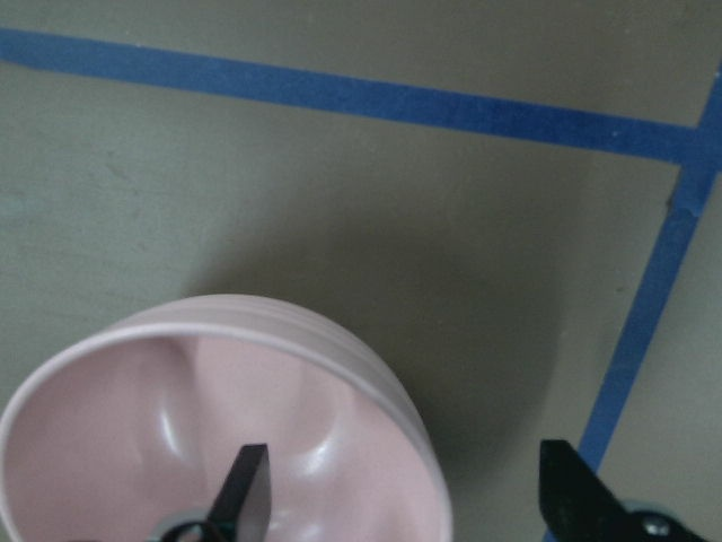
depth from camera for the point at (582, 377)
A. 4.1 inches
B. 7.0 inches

B

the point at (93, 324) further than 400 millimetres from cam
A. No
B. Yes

A

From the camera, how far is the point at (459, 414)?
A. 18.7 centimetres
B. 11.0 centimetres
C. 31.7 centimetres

A

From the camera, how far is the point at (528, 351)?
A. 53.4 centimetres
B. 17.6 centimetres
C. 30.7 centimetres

B

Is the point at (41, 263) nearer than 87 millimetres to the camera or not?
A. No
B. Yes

A

